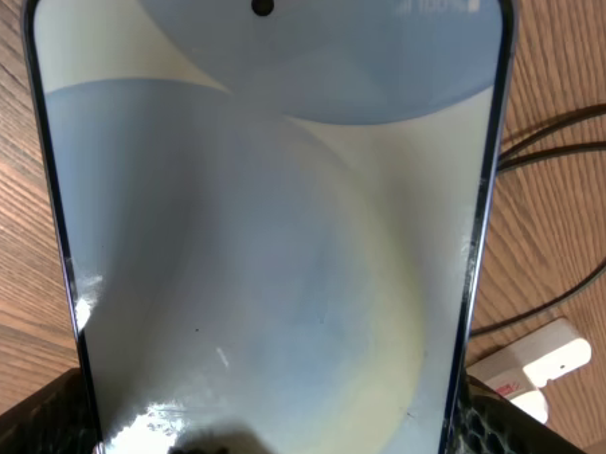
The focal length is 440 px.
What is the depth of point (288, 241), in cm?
7.2
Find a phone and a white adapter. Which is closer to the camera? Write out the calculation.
Phone: at (270, 128), depth ~ 6.5 cm
White adapter: at (548, 353), depth ~ 37.5 cm
Comparison: 6.5 < 37.5
Answer: phone
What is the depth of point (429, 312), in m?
0.077
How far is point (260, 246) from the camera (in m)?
0.072
